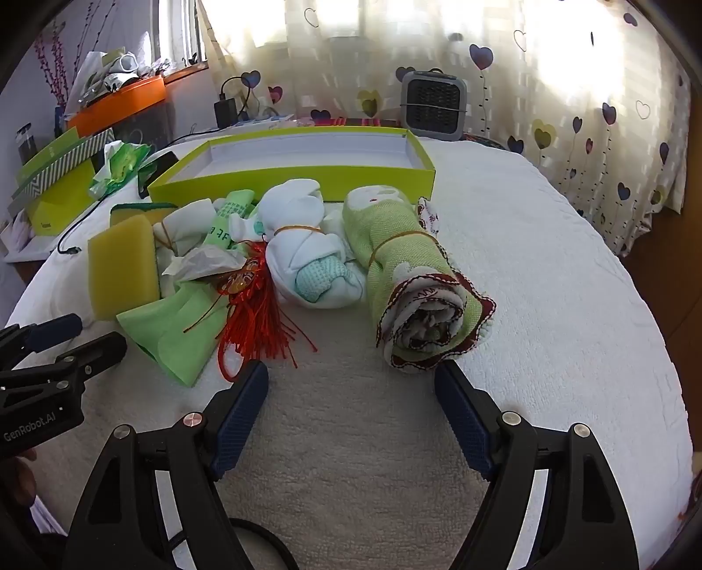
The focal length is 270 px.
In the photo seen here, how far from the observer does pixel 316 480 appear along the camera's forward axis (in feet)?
0.283

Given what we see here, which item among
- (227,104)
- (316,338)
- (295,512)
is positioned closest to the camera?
(295,512)

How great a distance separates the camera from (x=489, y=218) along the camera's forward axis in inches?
8.43

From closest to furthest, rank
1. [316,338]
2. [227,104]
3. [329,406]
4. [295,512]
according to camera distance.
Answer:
[295,512] < [329,406] < [316,338] < [227,104]

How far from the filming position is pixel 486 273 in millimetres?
164

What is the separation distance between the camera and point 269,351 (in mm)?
123

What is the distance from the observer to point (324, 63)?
1.389 feet

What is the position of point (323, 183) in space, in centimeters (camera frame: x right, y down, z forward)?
(-2.0, -8.9, 20.5)

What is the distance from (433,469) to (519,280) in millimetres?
136

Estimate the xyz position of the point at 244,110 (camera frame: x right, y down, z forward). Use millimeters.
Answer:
(-247, -433, 495)

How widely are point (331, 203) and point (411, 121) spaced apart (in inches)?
12.58

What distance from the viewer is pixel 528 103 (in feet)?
1.234

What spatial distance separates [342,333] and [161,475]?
0.117m

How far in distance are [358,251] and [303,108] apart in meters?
0.568

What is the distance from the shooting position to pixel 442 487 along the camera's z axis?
82 millimetres

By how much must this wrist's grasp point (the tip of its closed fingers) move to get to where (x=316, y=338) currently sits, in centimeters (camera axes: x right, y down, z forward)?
(-1.7, -1.4, 0.3)

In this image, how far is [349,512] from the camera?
7.7cm

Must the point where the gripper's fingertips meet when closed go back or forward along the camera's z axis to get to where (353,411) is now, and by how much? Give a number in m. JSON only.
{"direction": "back", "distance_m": 0.022}

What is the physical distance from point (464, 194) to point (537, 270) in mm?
115

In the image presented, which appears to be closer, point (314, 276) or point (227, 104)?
point (314, 276)

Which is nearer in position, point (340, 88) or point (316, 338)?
point (316, 338)

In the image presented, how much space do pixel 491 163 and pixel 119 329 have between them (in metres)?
0.463

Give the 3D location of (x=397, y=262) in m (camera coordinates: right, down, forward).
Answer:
(0.019, -0.012, 0.105)

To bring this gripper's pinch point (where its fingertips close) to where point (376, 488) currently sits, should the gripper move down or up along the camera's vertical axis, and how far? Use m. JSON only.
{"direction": "down", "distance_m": 0.039}

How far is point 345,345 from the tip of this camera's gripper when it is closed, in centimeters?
1.2

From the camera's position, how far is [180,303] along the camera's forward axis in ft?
0.386

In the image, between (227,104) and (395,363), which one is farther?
(227,104)
